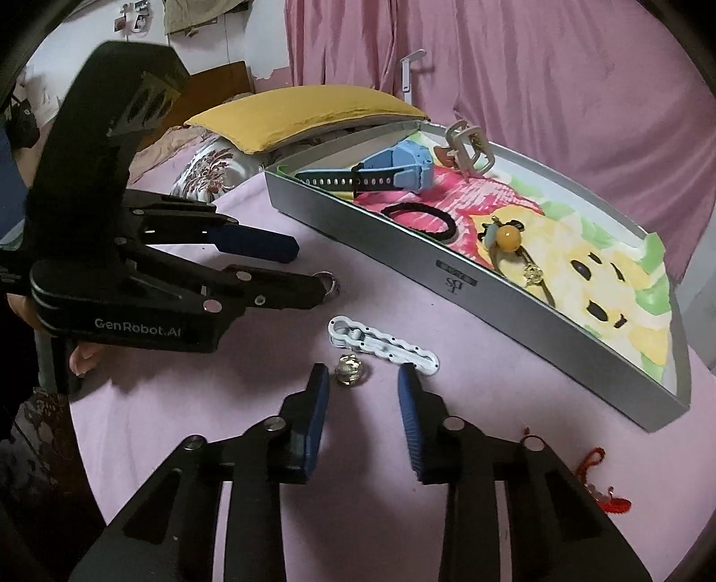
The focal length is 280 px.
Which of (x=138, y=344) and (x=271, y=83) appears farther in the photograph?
(x=271, y=83)

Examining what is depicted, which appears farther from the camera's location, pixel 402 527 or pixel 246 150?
pixel 246 150

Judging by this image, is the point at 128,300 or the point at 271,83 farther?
the point at 271,83

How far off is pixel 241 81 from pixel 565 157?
2503 millimetres

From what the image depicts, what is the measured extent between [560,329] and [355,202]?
0.560ft

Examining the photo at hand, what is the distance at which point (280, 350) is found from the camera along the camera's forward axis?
0.449ft

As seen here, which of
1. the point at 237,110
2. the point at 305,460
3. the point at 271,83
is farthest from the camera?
the point at 271,83

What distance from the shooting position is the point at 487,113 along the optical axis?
0.922 meters

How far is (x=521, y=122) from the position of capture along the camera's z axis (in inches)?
33.04

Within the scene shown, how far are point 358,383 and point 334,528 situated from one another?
70 millimetres

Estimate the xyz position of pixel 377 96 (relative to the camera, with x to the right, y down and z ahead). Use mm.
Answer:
(51, -598, 636)

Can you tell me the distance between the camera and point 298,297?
133 millimetres

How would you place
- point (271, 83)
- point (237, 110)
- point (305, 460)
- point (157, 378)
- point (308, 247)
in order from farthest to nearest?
point (271, 83)
point (237, 110)
point (308, 247)
point (157, 378)
point (305, 460)

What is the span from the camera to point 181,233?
0.438 ft

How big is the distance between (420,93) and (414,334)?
140.0cm

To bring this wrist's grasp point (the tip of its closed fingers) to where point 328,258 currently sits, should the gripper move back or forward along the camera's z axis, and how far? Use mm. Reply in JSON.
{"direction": "forward", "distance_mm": 49}

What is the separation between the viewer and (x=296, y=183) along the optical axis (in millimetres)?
169

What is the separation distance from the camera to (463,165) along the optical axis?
0.240 m

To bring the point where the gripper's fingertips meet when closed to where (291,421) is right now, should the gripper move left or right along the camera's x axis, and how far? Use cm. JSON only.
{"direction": "left", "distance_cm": 2.3}

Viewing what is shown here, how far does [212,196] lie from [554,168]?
49.37 inches

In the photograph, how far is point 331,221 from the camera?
17.3cm

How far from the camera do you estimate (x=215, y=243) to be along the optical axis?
147mm

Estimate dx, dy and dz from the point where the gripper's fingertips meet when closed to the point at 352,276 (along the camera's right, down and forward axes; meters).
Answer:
(-0.006, -0.052, 0.037)

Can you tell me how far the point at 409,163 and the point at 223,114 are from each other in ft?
1.830

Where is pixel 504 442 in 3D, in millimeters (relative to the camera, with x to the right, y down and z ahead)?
(46, 45, 71)

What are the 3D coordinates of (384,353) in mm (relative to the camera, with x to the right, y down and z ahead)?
(12, 25, 132)

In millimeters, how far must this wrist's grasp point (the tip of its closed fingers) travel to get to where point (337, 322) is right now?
31
